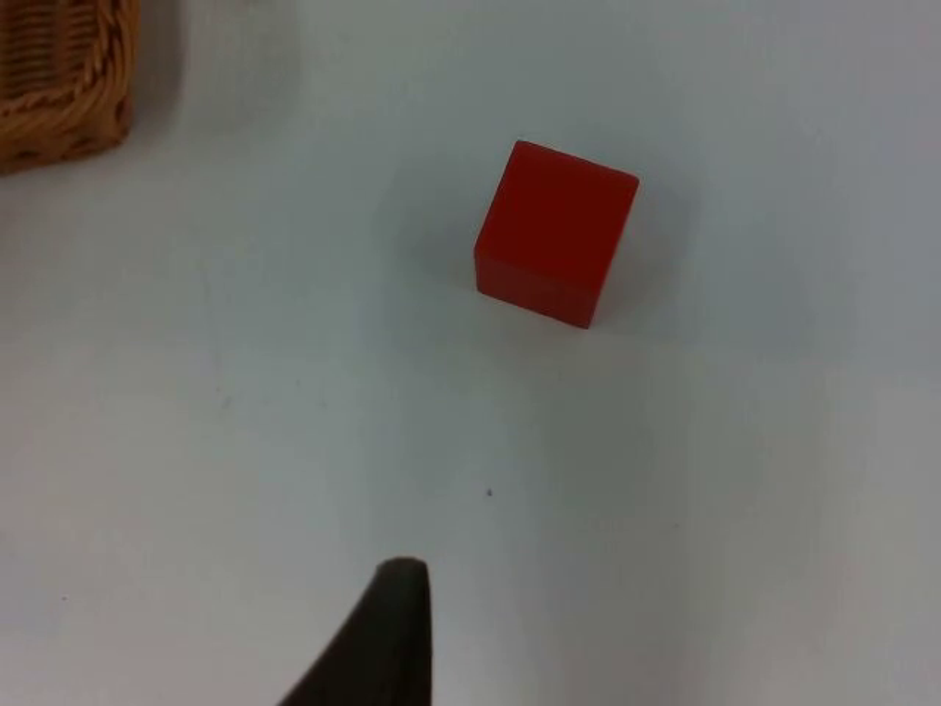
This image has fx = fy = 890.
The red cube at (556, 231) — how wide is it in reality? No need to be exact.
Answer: 5 centimeters.
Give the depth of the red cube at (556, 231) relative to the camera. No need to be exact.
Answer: 33 centimeters.
